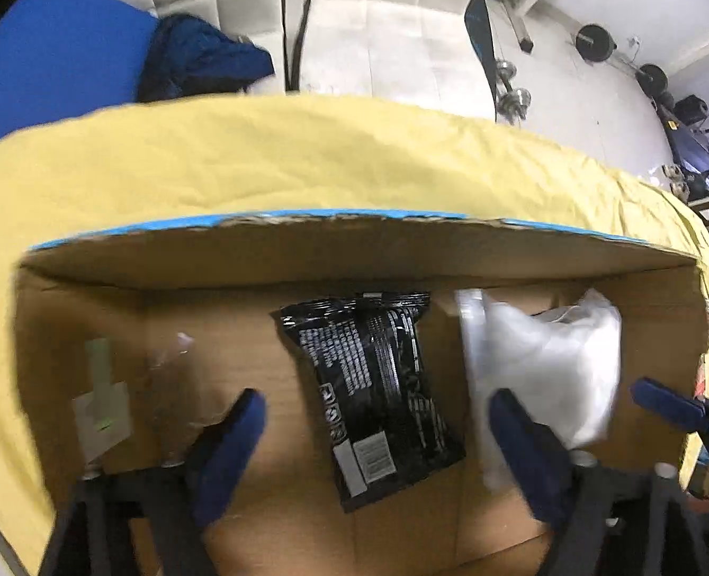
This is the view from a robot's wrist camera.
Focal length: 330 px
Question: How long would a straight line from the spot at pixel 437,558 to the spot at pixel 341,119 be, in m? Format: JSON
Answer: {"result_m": 0.33}

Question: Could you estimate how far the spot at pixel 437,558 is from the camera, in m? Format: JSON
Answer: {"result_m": 0.19}

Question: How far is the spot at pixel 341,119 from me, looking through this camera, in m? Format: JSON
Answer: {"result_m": 0.19}

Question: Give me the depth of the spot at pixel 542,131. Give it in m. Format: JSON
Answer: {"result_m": 1.13}

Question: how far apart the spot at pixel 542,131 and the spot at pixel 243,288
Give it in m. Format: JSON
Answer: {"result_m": 1.48}

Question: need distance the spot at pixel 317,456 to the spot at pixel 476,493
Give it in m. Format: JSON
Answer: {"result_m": 0.13}

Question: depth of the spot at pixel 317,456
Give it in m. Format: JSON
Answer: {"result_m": 0.18}

